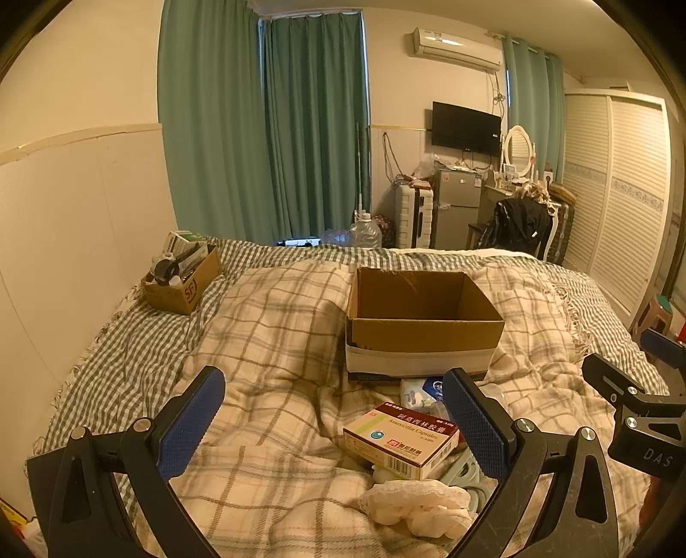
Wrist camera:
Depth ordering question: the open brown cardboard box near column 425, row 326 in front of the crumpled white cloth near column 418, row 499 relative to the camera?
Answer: No
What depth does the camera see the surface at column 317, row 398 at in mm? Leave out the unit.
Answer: 367
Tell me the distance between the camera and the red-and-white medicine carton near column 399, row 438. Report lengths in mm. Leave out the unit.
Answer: 227
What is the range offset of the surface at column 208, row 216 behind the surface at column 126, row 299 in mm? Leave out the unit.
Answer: 631
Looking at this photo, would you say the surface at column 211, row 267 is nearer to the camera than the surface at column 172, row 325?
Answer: No
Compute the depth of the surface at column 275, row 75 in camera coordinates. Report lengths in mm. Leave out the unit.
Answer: 1761
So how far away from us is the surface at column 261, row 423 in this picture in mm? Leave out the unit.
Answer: 295
